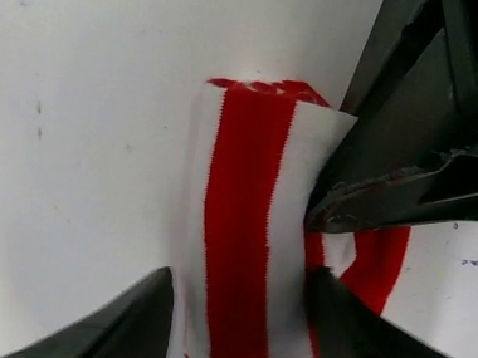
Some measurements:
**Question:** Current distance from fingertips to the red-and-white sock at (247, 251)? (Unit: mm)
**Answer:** 20 mm

